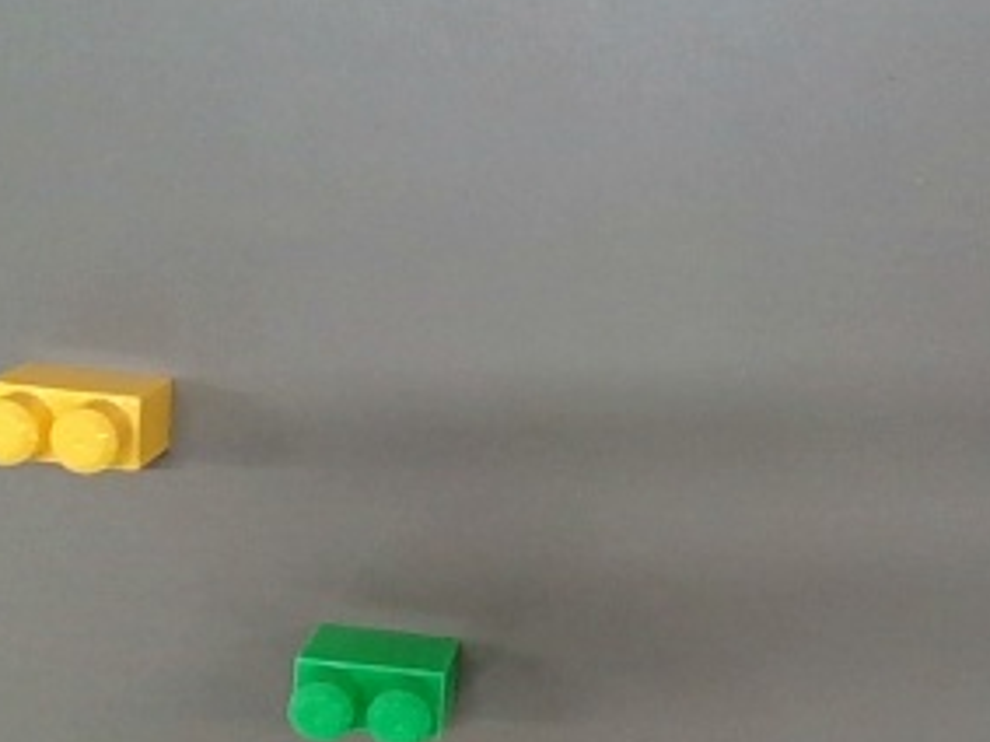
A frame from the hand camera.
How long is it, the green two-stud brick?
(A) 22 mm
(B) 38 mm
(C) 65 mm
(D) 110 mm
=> C
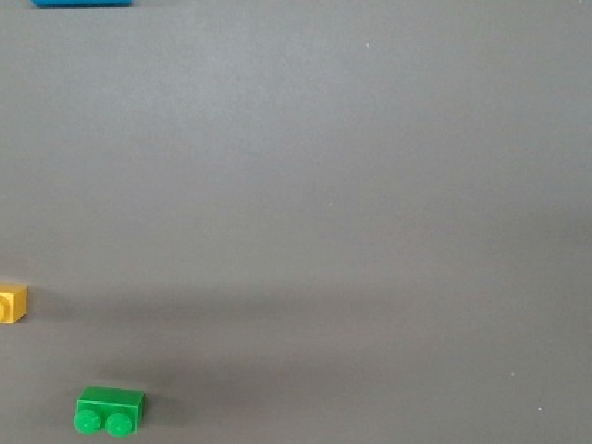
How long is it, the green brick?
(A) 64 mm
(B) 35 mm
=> A
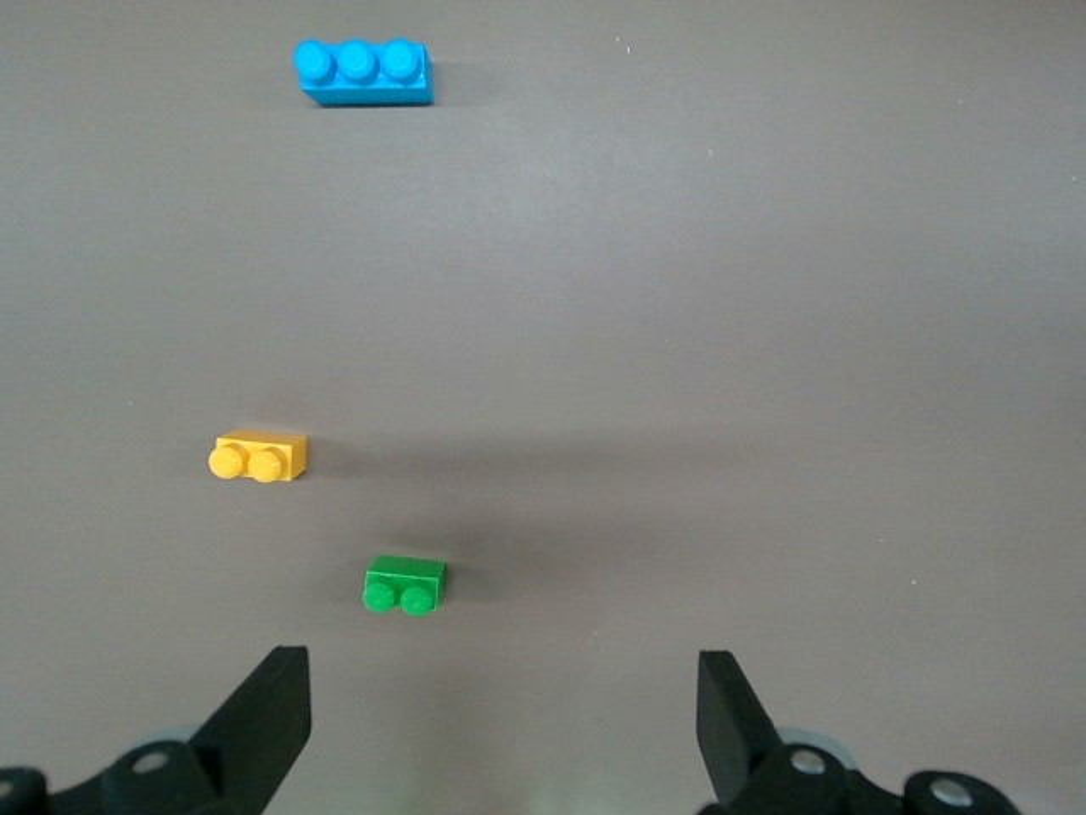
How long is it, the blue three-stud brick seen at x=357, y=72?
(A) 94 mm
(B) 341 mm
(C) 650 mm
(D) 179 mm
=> A
